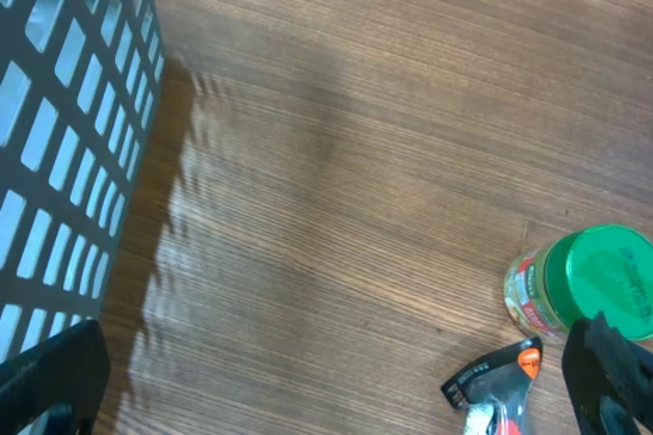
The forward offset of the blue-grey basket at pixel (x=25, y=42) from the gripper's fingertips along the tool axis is 8.4 cm.
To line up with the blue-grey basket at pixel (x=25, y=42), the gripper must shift left.
